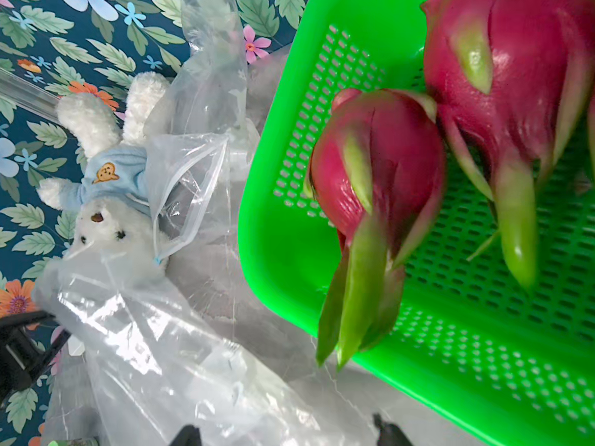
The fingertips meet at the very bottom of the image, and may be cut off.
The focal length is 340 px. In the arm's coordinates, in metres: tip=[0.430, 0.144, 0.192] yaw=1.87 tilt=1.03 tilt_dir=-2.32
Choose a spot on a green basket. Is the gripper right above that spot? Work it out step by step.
Green basket: at (527, 367)
Where the gripper would land: (454, 417)
Offset right in the image: about 0.048 m
Offset up in the image: about 0.025 m
Image right, in the arm's axes = (cos(yaw), sin(yaw)) = (cos(1.87), sin(1.87)) = (-0.295, 0.956)
Image up, in the arm's axes = (-sin(yaw), cos(yaw)) = (-0.956, -0.295)
Move = offset right * image right + offset up * image up = 0.048 * (-0.295, 0.956) + 0.025 * (-0.956, -0.295) = (-0.038, 0.039) m
New position = tip + move = (0.430, 0.144) + (-0.038, 0.039) = (0.392, 0.183) m
Distance to move = sqrt((-0.038)^2 + 0.039^2) = 0.054 m
Lined up (within 0.02 m)? 0.054 >= 0.02, so no
